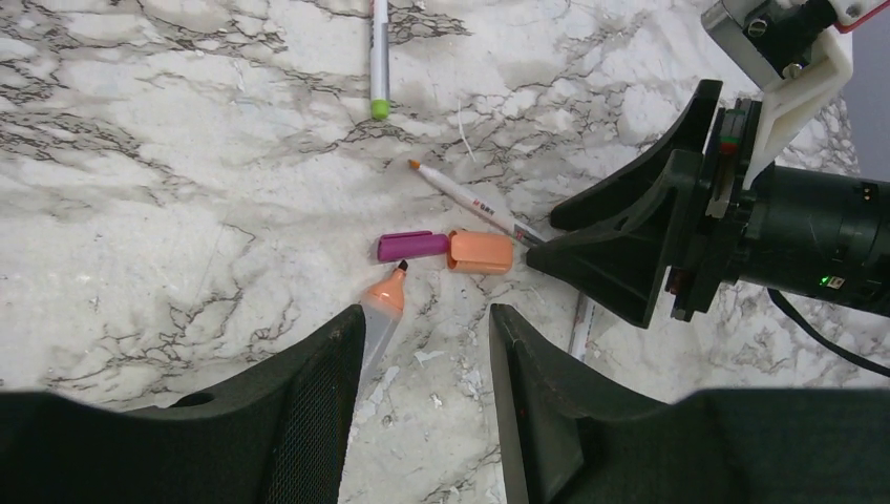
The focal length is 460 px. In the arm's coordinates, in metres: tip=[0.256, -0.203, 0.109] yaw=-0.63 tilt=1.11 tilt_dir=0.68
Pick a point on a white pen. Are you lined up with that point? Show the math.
White pen: at (381, 107)
Going straight down, the gripper lands at: (342, 322)
Gap right in the picture ~ 0.013 m
Gap up in the picture ~ 0.118 m
Picture right, in the arm's axes = (cos(yaw), sin(yaw)) = (cos(-0.63), sin(-0.63)) = (0.808, -0.589)
Picture up, in the arm's axes = (-sin(yaw), cos(yaw)) = (0.589, 0.808)
Move = gap right * picture right + gap up * picture up = 0.013 * (0.808, -0.589) + 0.118 * (0.589, 0.808) = (0.080, 0.088) m
Goal = tip + move = (0.256, -0.203) + (0.080, 0.088) = (0.336, -0.115) m
Length of the move = sqrt(0.080**2 + 0.088**2) = 0.119 m
Lined up (within 0.02 m)? 0.119 >= 0.02, so no
